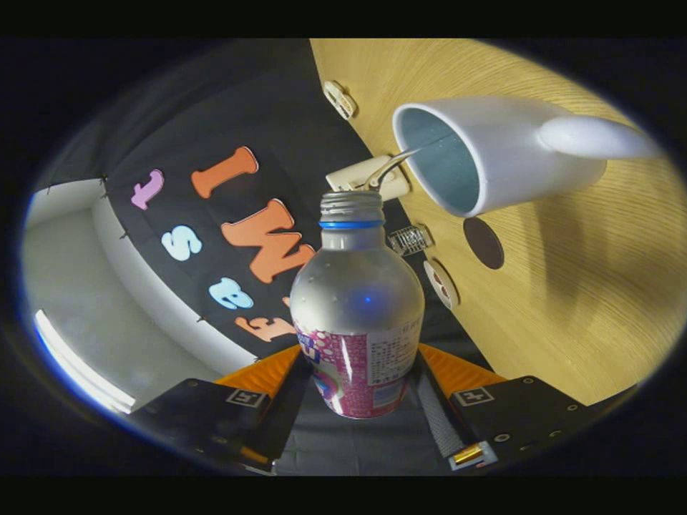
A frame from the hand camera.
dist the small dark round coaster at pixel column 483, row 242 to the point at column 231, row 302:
46.5 inches
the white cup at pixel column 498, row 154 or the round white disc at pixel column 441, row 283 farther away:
the round white disc
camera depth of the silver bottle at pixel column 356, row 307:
3.6 inches
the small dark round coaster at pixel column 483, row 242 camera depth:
12.2 inches
